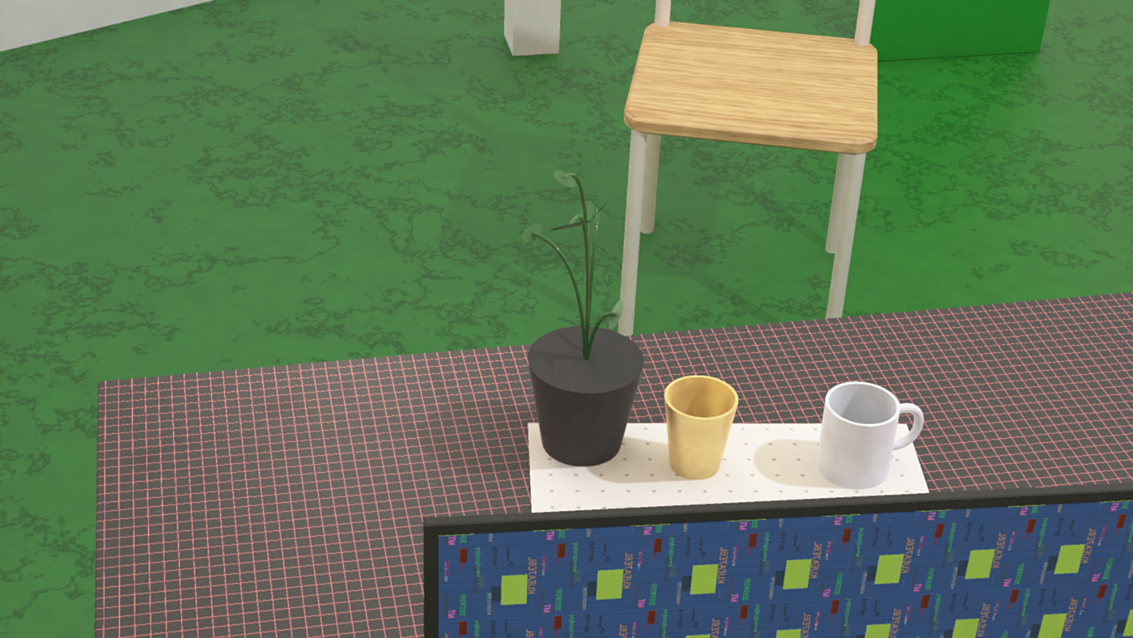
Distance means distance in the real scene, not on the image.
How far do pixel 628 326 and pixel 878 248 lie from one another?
0.628 metres

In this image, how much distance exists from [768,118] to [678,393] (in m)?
1.296

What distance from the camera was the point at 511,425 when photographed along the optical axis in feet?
6.523

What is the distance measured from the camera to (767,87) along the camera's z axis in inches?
126.93

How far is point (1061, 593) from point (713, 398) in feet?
2.484

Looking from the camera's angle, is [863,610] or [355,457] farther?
[355,457]

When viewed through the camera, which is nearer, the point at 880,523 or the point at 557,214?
the point at 880,523

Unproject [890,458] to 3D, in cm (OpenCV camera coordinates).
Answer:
(34.7, 14.9, 192.1)

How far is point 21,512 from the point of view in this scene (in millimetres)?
2883

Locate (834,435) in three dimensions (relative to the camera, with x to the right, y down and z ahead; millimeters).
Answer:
(283, 123, 1893)

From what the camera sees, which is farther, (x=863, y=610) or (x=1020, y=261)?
(x=1020, y=261)

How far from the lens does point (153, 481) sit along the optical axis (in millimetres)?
1884

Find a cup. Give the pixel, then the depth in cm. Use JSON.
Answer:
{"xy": [698, 424], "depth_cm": 186.4}

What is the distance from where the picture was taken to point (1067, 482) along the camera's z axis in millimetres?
1943

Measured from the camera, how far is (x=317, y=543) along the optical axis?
181.3 cm

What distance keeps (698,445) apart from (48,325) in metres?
1.812

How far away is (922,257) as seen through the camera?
3642 millimetres

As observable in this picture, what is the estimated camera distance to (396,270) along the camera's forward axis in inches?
138.76
